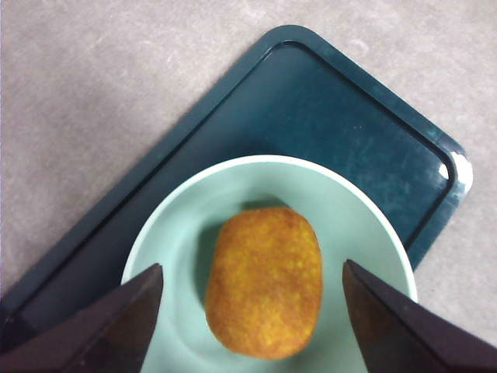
Input: I want to touch the golden oval fruit at <264, 282>. How should I move, in my own frame, in cm? Reply in plain English.
Output: Looks like 0.3 centimeters to the right, 2.3 centimeters down and 2.6 centimeters forward.
Input: How far is the teal bowl at <156, 234> from the end effector fingertips, in cm? Reply in plain English.
Output: Distance is 5.4 centimeters.
